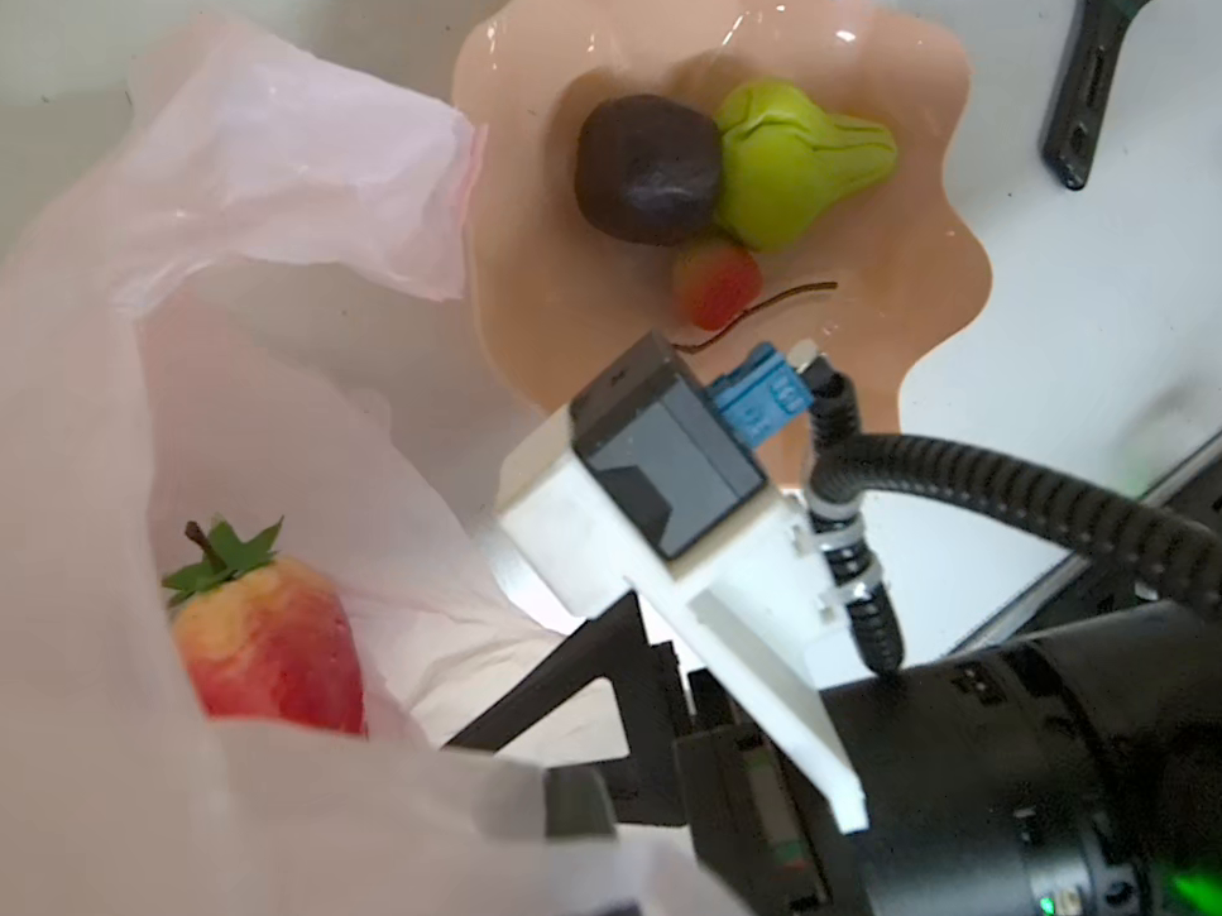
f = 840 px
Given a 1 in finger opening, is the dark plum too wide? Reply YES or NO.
YES

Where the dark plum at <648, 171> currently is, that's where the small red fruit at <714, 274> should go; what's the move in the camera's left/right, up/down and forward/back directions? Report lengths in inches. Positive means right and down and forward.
(-1.3, -1.5, -1.3)

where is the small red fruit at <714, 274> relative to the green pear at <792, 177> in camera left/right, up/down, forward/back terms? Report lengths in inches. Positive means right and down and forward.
(-1.2, 1.5, 0.6)

